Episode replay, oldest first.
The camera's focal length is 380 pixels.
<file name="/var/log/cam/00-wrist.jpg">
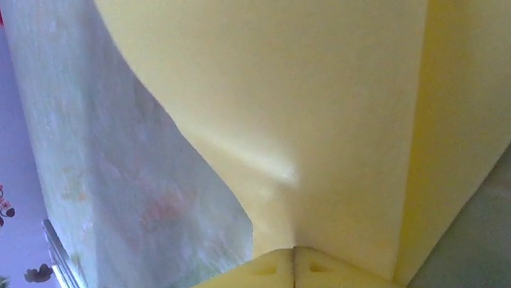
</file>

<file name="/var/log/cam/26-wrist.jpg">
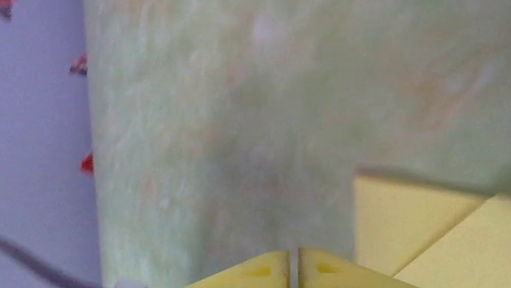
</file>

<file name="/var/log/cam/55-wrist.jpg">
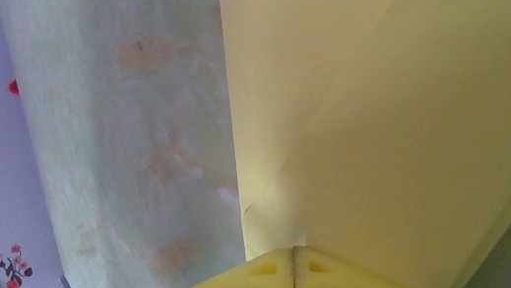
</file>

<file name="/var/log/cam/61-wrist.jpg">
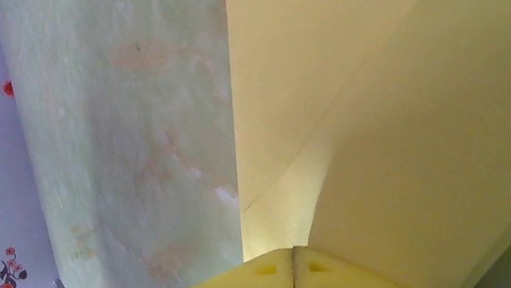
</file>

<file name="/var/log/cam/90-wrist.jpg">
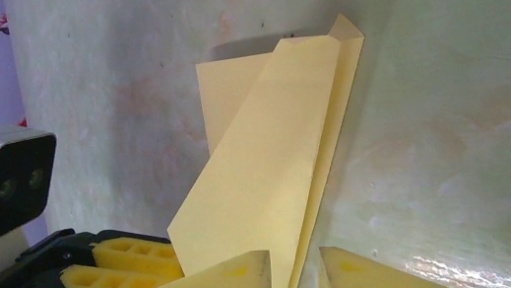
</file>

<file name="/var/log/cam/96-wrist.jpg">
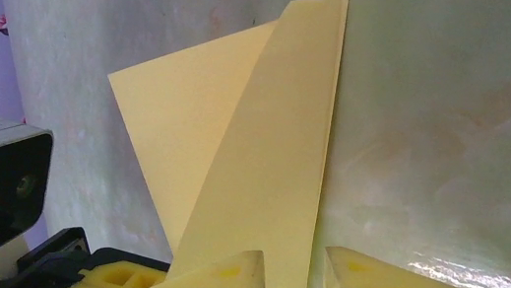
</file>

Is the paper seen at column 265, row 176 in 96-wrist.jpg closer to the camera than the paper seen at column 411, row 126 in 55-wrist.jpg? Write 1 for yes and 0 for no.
0
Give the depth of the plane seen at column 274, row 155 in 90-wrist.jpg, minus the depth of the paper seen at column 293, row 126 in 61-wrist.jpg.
0.058 meters
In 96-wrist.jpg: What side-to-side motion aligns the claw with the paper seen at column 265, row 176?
Left by 0.009 meters
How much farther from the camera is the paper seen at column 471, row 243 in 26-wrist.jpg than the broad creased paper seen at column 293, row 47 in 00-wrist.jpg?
0.054 meters
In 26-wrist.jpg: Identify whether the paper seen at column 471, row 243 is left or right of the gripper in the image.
Right
